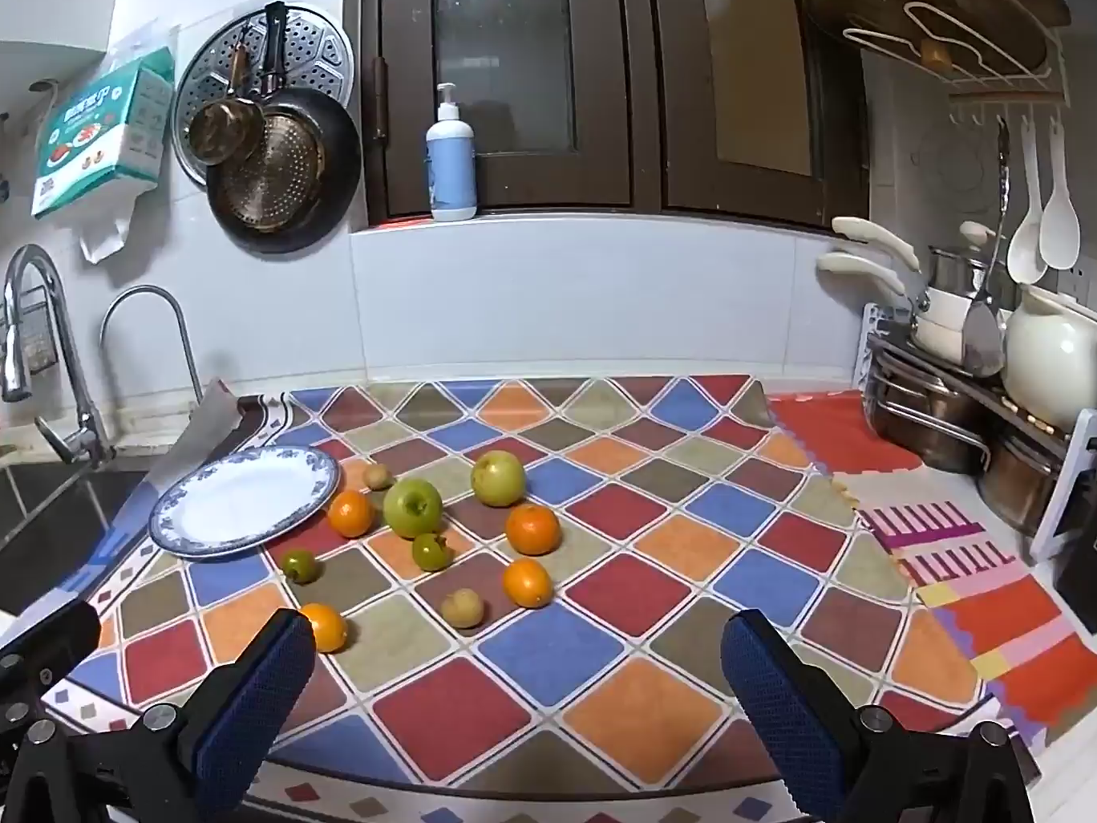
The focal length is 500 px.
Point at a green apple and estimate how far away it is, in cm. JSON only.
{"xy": [410, 508], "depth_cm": 38.6}
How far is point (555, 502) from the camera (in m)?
0.447
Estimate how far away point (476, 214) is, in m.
0.595
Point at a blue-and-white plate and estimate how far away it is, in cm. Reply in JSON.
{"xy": [240, 500], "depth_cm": 46.1}
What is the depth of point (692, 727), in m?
0.234
